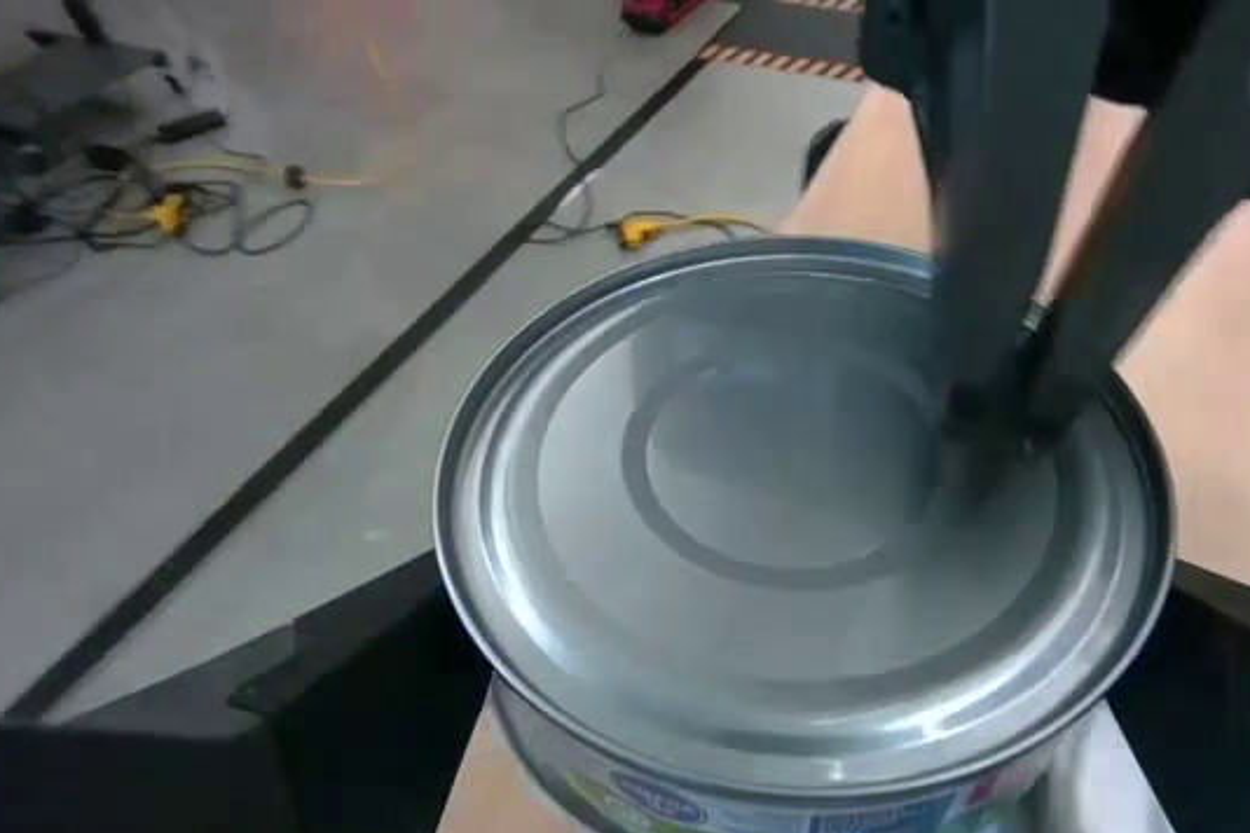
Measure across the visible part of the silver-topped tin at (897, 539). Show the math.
True size: about 8.0 cm
Edge pixels: (436, 539), (1169, 539)
Size in the image = 1169 - 436 = 733 px
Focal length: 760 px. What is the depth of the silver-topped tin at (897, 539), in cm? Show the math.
Depth = focal length * true size / size in the image = 760 * 8.0 / 733 = 8.3 cm
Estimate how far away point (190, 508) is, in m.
1.44
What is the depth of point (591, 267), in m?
1.86
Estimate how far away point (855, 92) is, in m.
2.37
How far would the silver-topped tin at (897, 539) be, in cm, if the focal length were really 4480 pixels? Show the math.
Depth = focal length * true size / size in the image = 4480 * 8.0 / 733 = 48.9 cm
